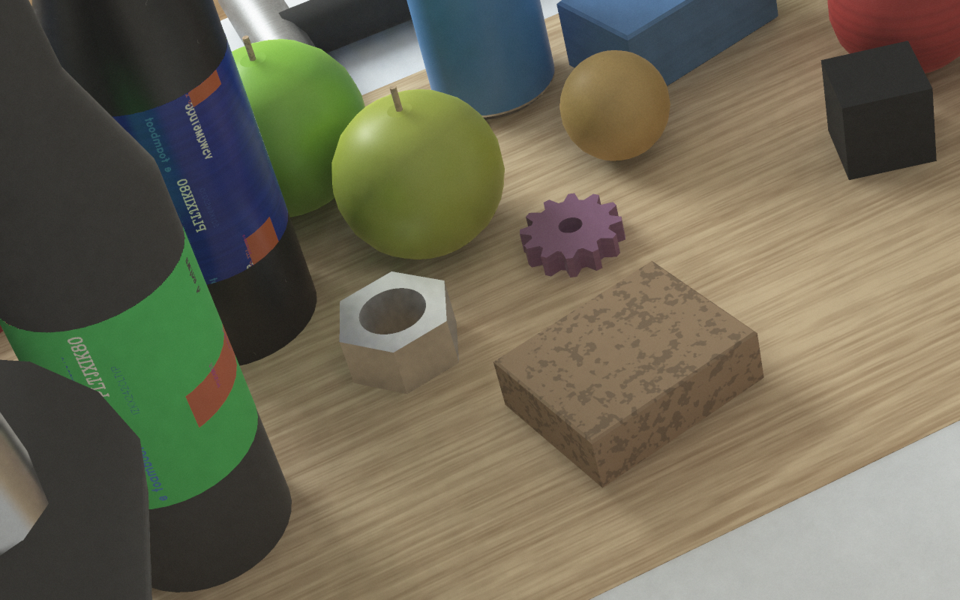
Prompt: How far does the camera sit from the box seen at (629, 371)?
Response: 22.8 in

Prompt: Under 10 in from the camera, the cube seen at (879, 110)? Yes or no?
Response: no

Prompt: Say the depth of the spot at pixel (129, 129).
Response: 23.1 in

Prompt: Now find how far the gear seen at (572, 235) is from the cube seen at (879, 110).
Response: 4.7 in

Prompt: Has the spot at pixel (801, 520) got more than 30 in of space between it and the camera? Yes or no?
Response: no

